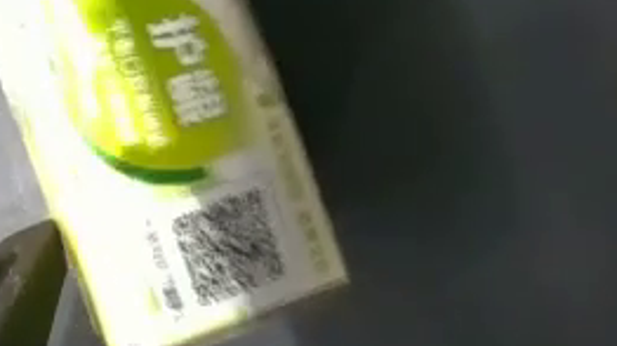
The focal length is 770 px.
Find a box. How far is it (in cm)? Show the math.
Position in the image: (128, 52)
Edges: (17, 116), (253, 23)
Size in the image = sqrt((253 - 17)**2 + (116 - 23)**2) = 254 px
Real size ~ 3.8 cm
Depth = focal length * real size / size in the image = 770 * 3.8 / 254 = 11.5 cm
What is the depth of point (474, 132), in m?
0.193
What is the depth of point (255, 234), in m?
0.117
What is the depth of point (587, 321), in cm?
20.7
